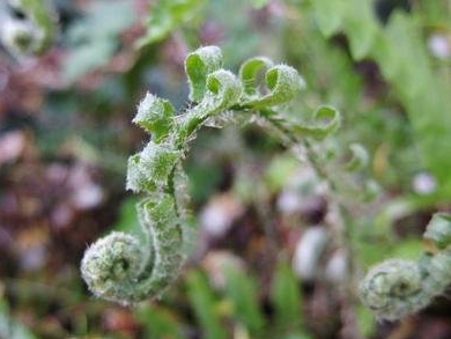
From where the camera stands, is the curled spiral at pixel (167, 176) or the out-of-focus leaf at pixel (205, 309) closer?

curled spiral

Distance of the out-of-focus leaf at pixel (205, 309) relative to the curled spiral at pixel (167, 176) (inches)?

5

